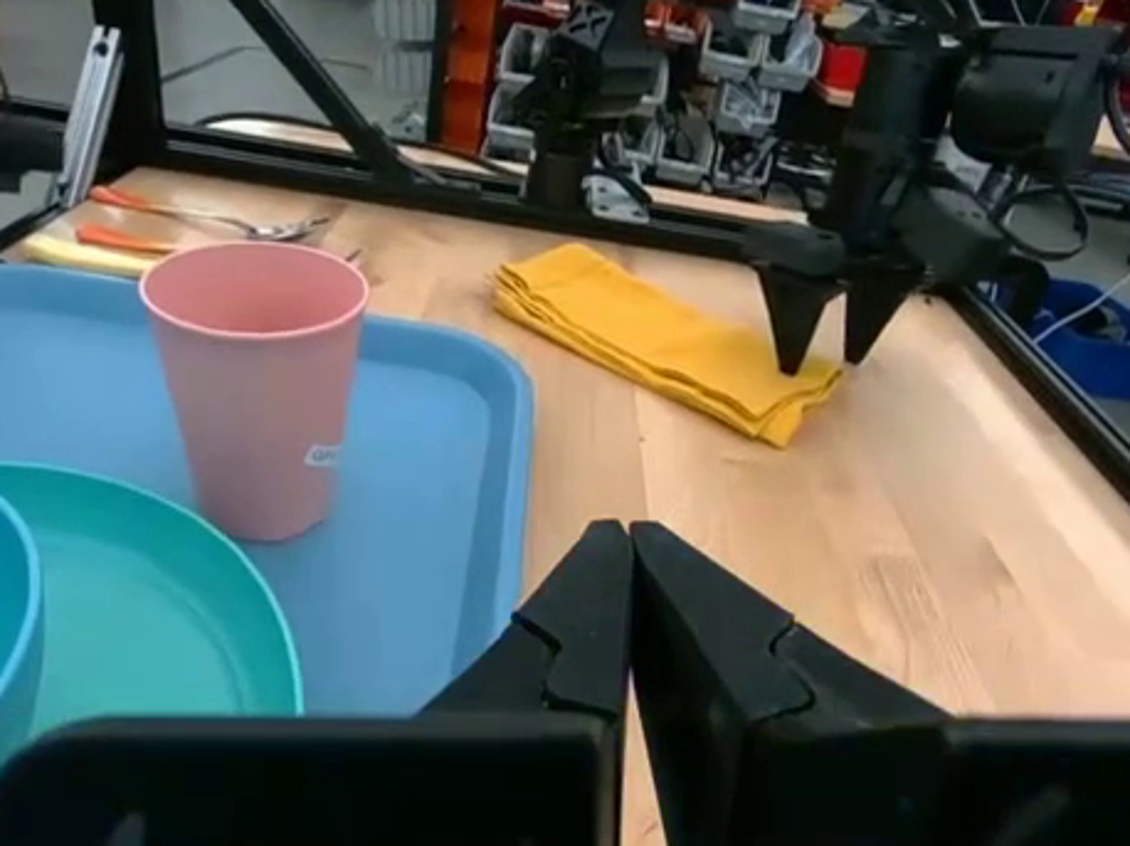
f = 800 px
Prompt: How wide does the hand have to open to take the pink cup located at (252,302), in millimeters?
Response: 64 millimeters

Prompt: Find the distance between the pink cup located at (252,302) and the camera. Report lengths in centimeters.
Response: 33.6 centimeters

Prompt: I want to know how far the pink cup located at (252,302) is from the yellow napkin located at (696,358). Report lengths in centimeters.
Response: 28.7 centimeters

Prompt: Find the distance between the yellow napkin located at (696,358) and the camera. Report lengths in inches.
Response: 20.4 inches

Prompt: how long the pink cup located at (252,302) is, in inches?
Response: 4.9 inches

